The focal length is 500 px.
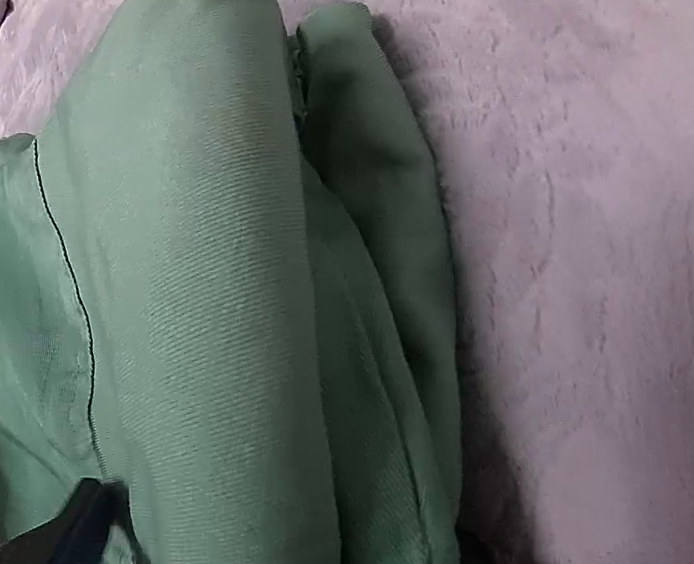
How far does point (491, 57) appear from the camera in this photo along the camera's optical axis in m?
0.08

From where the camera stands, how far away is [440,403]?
0.08 metres

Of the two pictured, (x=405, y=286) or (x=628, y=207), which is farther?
(x=405, y=286)

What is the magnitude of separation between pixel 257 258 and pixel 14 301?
0.455 feet

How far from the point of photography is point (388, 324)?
81 millimetres

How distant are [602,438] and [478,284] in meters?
0.03

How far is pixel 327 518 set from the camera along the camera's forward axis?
0.206ft

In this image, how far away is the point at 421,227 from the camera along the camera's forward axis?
0.09m

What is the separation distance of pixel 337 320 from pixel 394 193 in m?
0.03

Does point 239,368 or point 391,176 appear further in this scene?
point 391,176

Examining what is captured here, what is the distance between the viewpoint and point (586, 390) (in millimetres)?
68

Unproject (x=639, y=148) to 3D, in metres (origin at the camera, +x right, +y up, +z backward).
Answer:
(0.045, 0.021, -0.063)

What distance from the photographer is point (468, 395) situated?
8.4 cm

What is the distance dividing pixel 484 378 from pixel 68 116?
0.339ft

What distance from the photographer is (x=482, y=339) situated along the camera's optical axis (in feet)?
0.27

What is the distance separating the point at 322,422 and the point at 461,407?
31mm

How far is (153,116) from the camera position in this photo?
70 millimetres

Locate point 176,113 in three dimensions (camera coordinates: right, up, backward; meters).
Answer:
(-0.024, 0.026, -0.068)

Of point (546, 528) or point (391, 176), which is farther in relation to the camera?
point (391, 176)

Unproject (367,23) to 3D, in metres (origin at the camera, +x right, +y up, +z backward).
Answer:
(0.007, 0.055, -0.094)
